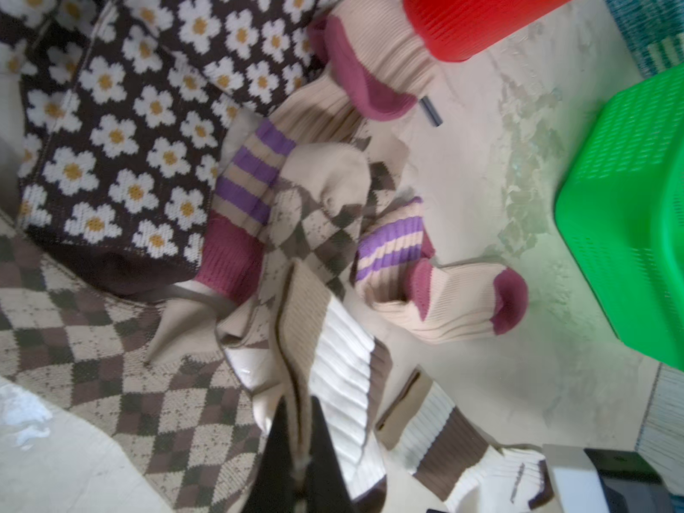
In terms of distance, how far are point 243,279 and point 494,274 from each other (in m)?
0.250

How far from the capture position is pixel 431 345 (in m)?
0.280

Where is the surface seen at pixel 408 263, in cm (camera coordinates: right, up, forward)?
(5.0, -0.5, 23.5)

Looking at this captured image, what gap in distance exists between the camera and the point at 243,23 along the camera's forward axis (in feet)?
0.460

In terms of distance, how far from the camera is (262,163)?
0.182 m

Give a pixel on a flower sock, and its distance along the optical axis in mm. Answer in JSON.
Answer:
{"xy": [125, 133], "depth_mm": 131}

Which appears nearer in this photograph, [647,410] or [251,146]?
[251,146]

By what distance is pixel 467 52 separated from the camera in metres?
0.245

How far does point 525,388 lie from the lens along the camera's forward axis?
1.198 ft

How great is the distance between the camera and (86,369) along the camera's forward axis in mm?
137

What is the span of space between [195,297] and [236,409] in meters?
0.075

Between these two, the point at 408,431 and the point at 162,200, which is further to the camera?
the point at 408,431

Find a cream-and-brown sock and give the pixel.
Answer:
(338, 355)

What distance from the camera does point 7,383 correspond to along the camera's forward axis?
5.10 inches

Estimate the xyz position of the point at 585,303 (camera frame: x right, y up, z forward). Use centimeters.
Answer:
(31.7, -5.7, 41.9)

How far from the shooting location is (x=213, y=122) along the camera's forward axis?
0.162m

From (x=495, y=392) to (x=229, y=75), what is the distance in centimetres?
37.3

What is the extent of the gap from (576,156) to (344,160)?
1.148 feet
